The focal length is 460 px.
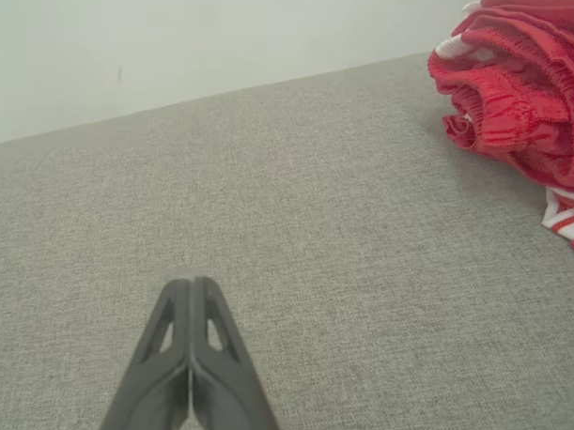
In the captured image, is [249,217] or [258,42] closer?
[249,217]

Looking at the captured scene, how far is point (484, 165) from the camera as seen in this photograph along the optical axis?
0.277 m

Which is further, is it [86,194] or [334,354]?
[86,194]

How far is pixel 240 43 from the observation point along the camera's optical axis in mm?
604

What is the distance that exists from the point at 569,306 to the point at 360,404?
0.094 metres

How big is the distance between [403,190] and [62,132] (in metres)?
0.327

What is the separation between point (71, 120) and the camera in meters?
0.613

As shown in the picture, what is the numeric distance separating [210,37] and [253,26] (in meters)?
0.053

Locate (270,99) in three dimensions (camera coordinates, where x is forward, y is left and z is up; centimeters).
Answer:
(40.4, 1.5, 9.6)

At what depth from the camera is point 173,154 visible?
1.094 ft

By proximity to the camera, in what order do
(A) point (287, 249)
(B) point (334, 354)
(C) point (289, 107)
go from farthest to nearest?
(C) point (289, 107)
(A) point (287, 249)
(B) point (334, 354)

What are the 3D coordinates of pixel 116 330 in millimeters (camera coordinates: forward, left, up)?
(198, 77, -52)

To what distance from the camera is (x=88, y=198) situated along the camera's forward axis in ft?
0.953

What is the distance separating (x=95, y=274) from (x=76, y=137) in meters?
0.221

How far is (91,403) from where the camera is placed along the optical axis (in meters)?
0.170

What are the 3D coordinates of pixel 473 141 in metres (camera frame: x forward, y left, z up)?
(0.284, -0.102, 0.040)

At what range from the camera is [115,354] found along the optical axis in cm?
18.7

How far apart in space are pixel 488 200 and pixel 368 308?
94mm

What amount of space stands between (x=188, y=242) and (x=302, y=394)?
0.108 meters

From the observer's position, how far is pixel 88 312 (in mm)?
207

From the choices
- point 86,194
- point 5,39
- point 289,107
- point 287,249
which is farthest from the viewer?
point 5,39

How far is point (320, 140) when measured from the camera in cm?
32.3

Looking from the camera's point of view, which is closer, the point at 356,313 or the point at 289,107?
the point at 356,313
